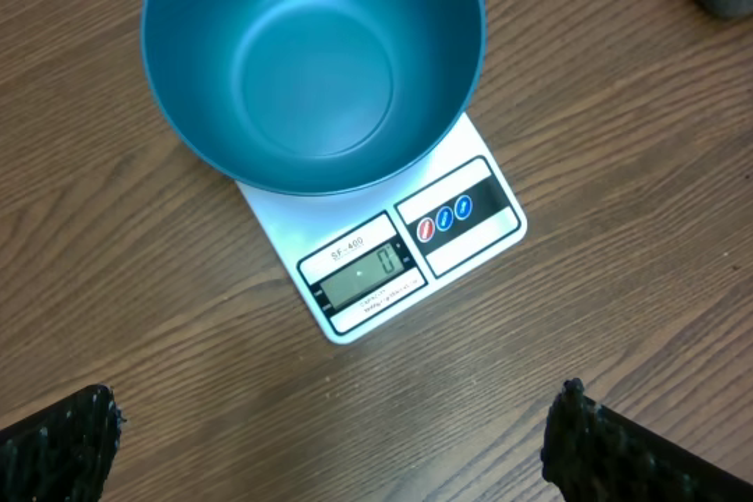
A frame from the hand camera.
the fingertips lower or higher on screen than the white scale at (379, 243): lower
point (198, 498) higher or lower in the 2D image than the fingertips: lower
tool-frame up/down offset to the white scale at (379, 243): down 5.1 centimetres
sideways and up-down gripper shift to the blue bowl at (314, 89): left 1.5 centimetres, then up 3.9 centimetres
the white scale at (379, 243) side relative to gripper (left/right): right
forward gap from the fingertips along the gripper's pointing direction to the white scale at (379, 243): 19.3 centimetres
